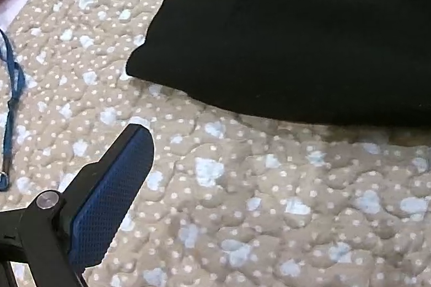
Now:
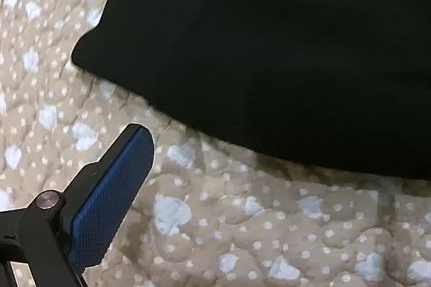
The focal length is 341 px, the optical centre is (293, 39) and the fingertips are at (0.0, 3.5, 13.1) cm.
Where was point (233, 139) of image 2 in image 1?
[253, 112]
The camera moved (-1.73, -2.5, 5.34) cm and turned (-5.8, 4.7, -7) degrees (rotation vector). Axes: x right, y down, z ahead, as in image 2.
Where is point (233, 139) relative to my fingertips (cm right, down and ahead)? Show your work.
Match in image 1: (253, 112)
Lens distortion: small
Without the rotation = (253, 112) rotated by (5.8, -4.7, 7) degrees = (219, 70)
Disparity in y = 70 - 139 = -69 px
Pixels from centre = 70 - 39 = 31 px
Depth = (focal length * move down - pixels from centre * move ahead) / disparity = (341 * (-2.5) - 31 * 5.34) / (-69) = (-852.5 - 165.54) / (-69) = -1018.04 / (-69) = 14.8 cm
Right of the camera: about -2.7 cm
Down from the camera: about 4.6 cm
Offset = (right, down, depth) - fingertips = (-2.7, 4.6, 14.8) - (0.0, 3.5, 13.1) = (-2.7, 1.1, 1.7) cm
Would the fingertips close on that exact spot? maybe
